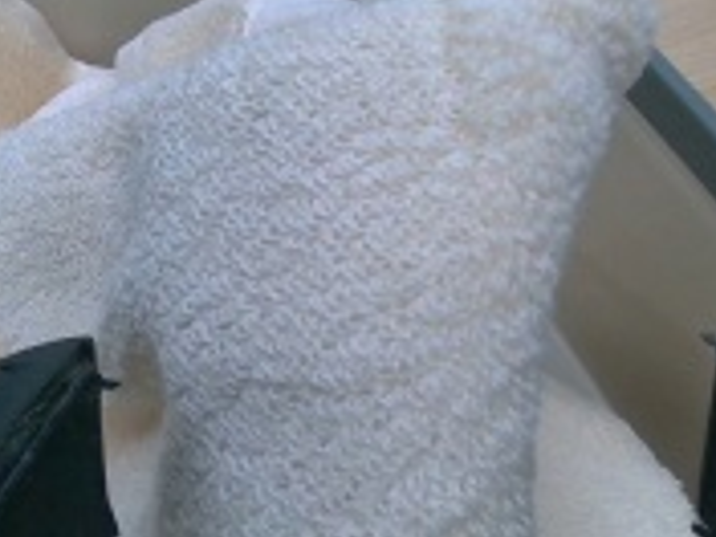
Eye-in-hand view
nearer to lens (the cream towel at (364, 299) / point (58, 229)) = the cream towel at (364, 299)
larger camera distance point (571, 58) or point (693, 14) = point (693, 14)
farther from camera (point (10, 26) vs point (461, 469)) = point (10, 26)
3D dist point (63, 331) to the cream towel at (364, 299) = 7.7 centimeters
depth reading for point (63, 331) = 15.1 centimeters
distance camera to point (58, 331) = 15.1 centimeters
